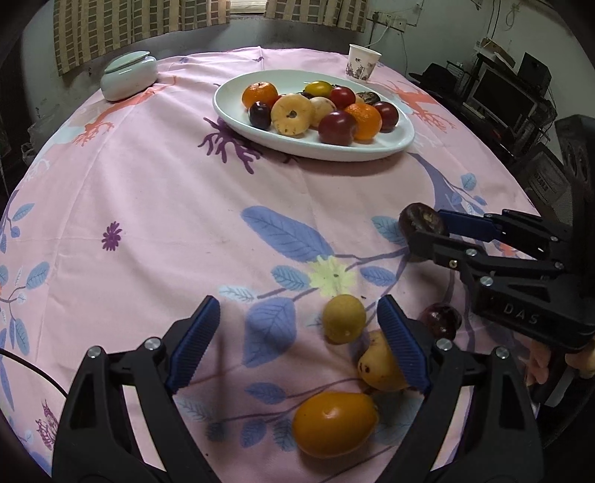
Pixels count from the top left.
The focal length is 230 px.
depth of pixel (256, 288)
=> About 139 mm
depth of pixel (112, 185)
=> About 170 mm
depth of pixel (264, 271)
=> About 146 mm
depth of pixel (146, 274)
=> About 131 mm
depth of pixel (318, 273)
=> About 150 mm
